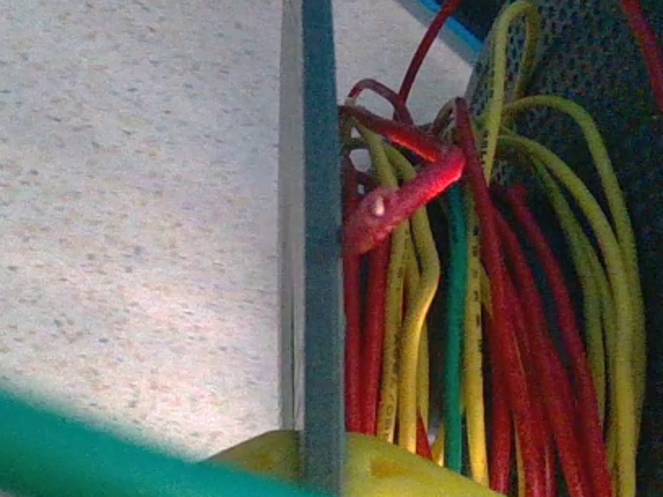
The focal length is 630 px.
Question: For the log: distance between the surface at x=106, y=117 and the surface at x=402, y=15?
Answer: 27.1 cm

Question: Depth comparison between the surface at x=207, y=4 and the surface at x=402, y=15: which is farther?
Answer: the surface at x=402, y=15

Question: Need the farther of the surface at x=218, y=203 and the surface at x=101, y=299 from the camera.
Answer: the surface at x=218, y=203

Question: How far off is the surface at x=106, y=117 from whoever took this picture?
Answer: 34.3 cm

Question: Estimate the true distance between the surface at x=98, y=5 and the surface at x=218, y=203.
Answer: 13.1 cm

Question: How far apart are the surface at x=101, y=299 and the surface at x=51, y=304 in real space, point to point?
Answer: 2.6 cm

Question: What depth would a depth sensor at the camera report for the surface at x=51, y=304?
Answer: 31.8 cm

